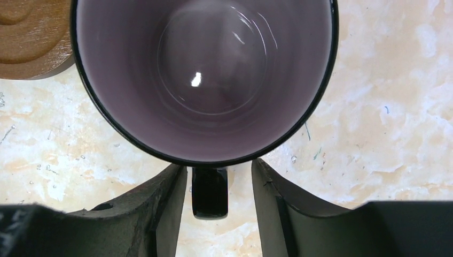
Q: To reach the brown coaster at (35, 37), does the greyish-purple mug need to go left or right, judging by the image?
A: left
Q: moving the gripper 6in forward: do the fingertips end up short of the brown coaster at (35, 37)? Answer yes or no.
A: no
